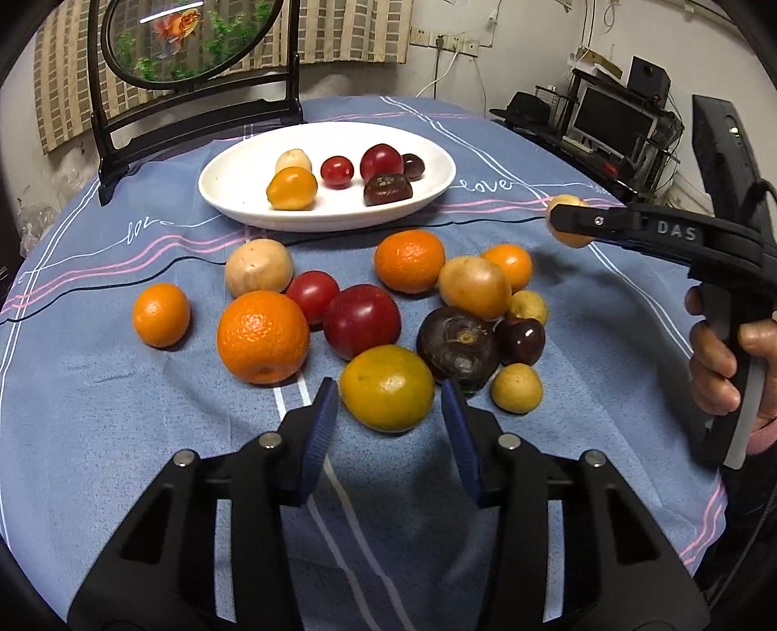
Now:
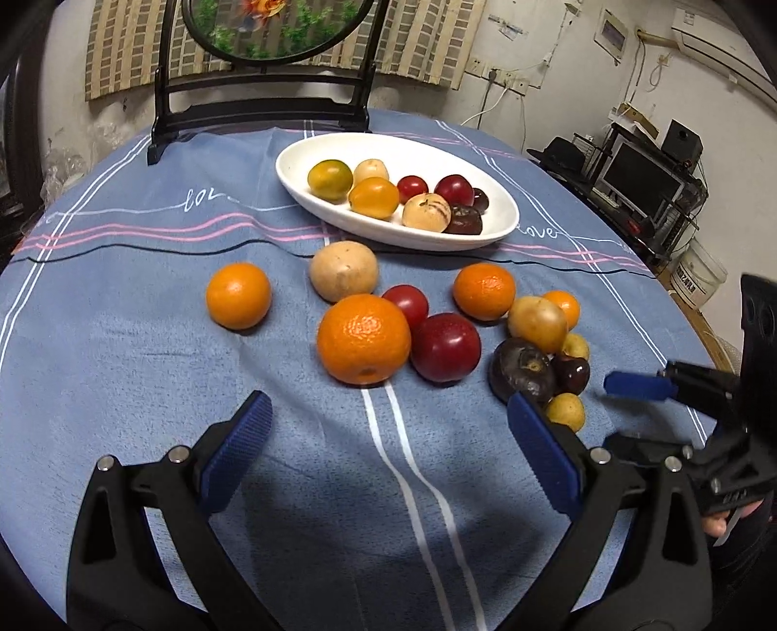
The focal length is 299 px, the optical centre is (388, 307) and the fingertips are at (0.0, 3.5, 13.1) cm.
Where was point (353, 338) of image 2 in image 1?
[235, 339]
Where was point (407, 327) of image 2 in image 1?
[300, 317]
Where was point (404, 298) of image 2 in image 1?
[309, 286]
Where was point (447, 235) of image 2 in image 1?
[367, 208]
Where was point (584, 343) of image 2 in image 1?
[538, 301]
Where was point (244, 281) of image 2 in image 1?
[160, 300]
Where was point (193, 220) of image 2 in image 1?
[133, 251]
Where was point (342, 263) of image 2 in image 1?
[247, 263]
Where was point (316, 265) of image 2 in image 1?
[227, 270]
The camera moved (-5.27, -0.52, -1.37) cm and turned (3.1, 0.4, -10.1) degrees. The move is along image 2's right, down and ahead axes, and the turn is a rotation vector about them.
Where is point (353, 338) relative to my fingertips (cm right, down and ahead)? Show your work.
In image 1: (235, 339)
Lens distortion: too large to triangulate
Depth by eye ≈ 12.9 cm
Right of the camera = (x - centre x) * depth / focal length = (353 - 388) * 12.9 / 299 = -1.5 cm
Down from the camera = (y - centre y) * depth / focal length = (338 - 307) * 12.9 / 299 = 1.3 cm
From the fingertips = (right, down, depth) - fingertips = (-1.5, 1.3, 12.9) - (0.0, 3.5, 13.1) = (-1.5, -2.2, -0.2) cm
Is that point where the fingertips would close? no
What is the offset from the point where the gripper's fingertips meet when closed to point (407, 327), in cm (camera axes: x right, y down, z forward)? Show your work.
In image 1: (300, 317)
Lens distortion: small
Without the rotation = (300, 317) rotated by (-3.1, -0.4, 10.1) degrees = (296, 317)
Parallax in x = 296 - 407 = -111 px
Pixels from centre = 296 - 388 = -92 px
Depth = (focal length * move right - pixels from centre * move ahead) / parallax = (299 * (-5.27) - (-92) * (-1.37)) / (-111) = (-1575.73 - 126.04) / (-111) = -1701.77 / (-111) = 15.3 cm
Right of the camera = (x - centre x) * depth / focal length = (407 - 388) * 15.3 / 299 = 1.0 cm
Down from the camera = (y - centre y) * depth / focal length = (327 - 307) * 15.3 / 299 = 1.0 cm
From the fingertips = (right, down, depth) - fingertips = (1.0, 1.0, 15.3) - (0.0, 3.5, 13.1) = (1.0, -2.5, 2.2) cm
Is that point where the fingertips would close? no
